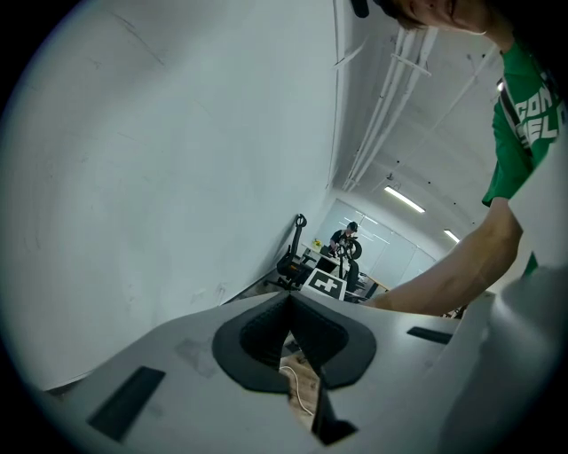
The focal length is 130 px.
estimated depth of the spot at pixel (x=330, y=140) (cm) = 133.5
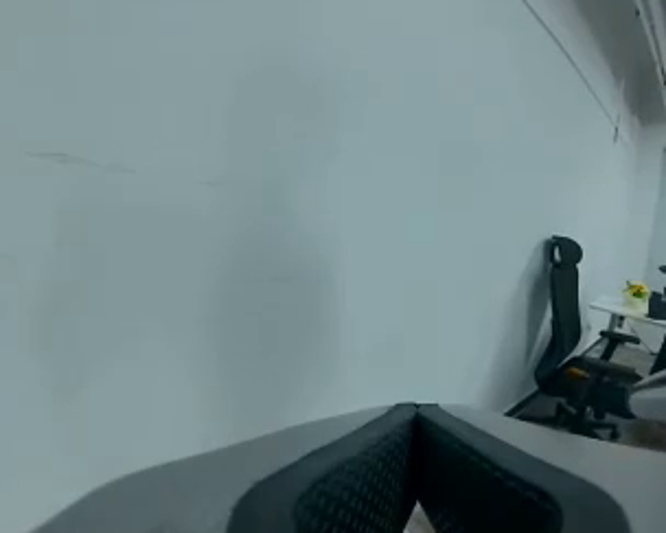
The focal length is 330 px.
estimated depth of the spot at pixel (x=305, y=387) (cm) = 85.3
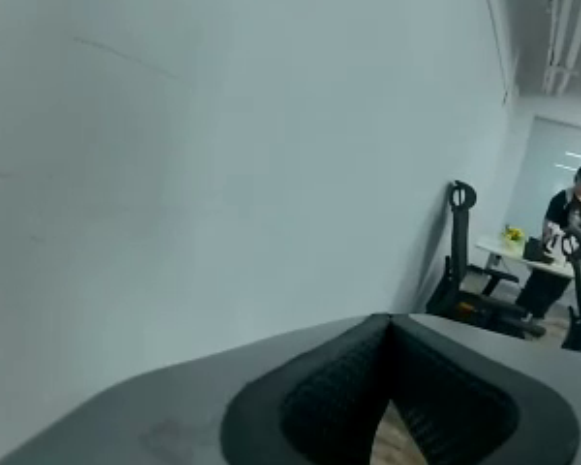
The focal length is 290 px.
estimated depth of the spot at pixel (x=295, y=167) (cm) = 57.2
